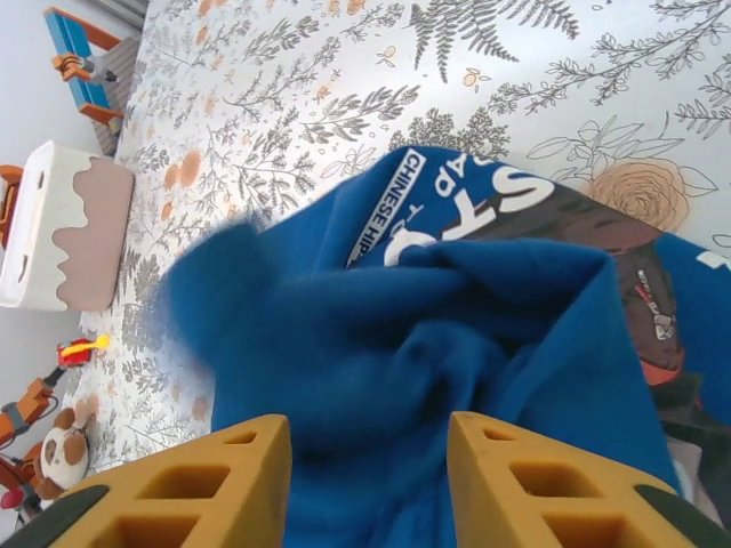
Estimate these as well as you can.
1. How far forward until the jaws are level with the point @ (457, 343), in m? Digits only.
0.079
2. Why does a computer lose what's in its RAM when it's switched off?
Ordinary RAM needs constant power to hold its data, so the contents fade once the power is gone.
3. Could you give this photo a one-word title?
Laundry
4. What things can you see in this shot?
There's a crumpled blue garment with printed lettering, a surface patterned with plants, two yellow gripper fingers, a pink and white container, a small plush toy and a few other colorful items at the left edge.
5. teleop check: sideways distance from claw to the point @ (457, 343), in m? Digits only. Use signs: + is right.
0.035
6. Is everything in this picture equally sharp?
No, part of the fabric on the left is blurred, while the printed lettering and much of the patterned surface are clearer.
